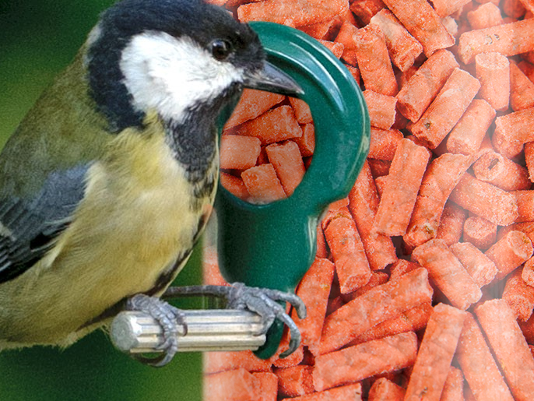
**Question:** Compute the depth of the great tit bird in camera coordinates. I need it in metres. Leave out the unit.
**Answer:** 0.364

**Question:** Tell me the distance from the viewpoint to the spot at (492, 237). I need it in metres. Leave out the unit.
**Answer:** 0.330

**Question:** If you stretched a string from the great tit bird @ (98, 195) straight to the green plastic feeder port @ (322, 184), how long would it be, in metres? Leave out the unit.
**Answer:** 0.050

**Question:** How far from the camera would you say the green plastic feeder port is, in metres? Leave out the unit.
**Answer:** 0.346

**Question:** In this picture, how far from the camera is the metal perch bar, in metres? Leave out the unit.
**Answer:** 0.335

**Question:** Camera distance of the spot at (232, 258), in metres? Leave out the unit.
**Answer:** 0.369

